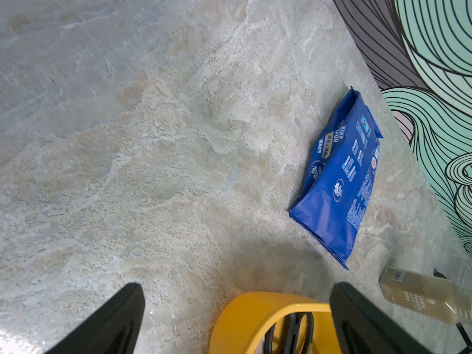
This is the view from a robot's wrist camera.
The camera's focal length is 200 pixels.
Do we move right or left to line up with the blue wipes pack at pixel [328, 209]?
Right.
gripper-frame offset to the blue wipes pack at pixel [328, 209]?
113 mm to the right, 53 mm down, 141 mm forward.
